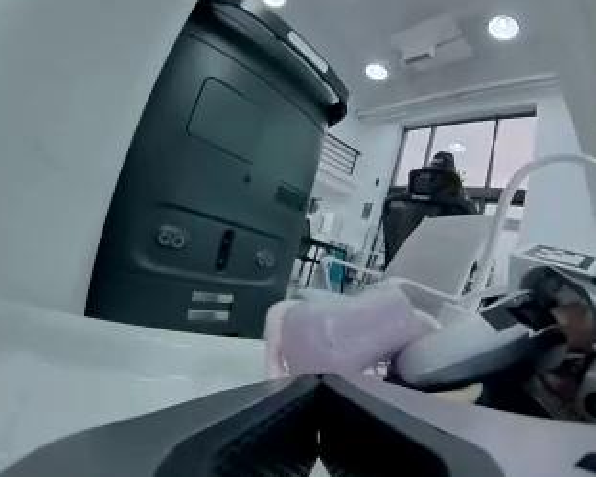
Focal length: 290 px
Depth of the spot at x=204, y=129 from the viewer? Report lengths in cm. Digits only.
50.6
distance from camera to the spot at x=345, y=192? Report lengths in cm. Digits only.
692.2
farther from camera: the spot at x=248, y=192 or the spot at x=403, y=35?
spot at x=403, y=35
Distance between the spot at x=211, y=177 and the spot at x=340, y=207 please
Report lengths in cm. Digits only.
647.2
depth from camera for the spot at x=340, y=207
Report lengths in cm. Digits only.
686.8
